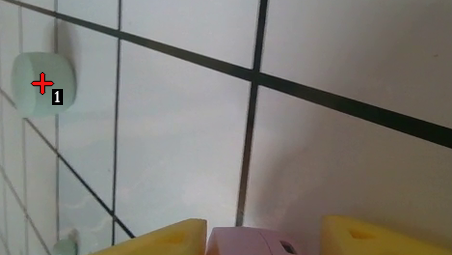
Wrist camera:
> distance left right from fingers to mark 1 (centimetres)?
12.9 left
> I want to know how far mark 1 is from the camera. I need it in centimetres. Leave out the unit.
22.1
